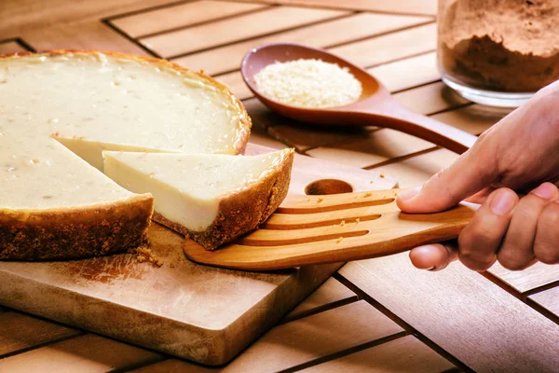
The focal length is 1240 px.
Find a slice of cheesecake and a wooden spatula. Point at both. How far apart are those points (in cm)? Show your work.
Slice of cheesecake: at (206, 190), depth ~ 71.1 cm
Wooden spatula: at (333, 231), depth ~ 68.8 cm
Offset across the image ~ 7.5 cm
Depth offset = 71.1 - 68.8 = 2.3 cm
Straight-line distance = sqrt(offset across the image**2 + depth offset**2) = sqrt(7.5**2 + 2.3**2) = 7.8 cm
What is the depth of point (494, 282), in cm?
71.1
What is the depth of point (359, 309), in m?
0.69
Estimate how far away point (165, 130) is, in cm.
78.3
